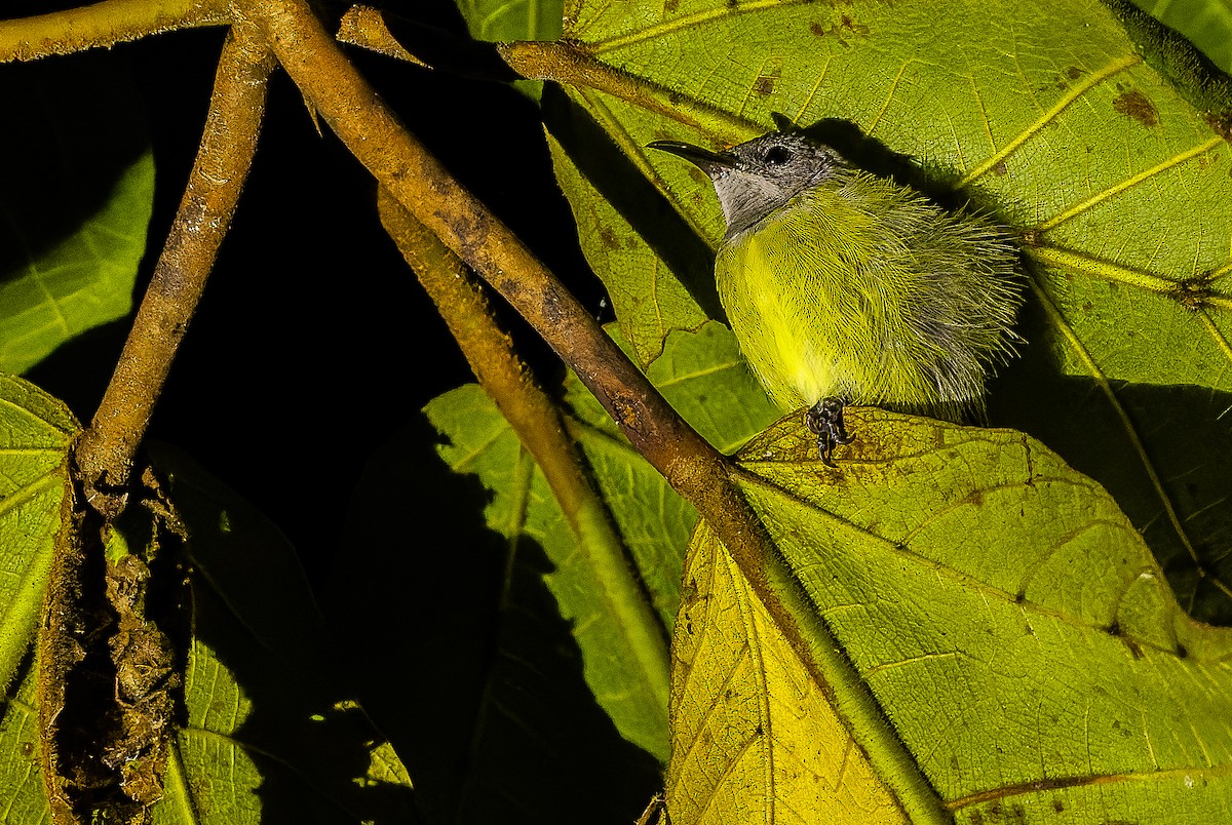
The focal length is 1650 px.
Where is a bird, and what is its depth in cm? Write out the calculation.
Pixel: (855, 284)
Edge pixels: (655, 141), (985, 377)
Span in the image = √((985 - 655)² + (377 - 141)²) = 406 px
Physical span ≈ 8.0 cm
Distance = focal length × physical span / span in the image = 1650 × 8.0 / 406 = 32.5 cm
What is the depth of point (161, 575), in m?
0.26
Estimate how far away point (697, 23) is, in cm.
29.8
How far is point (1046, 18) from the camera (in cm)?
28.2
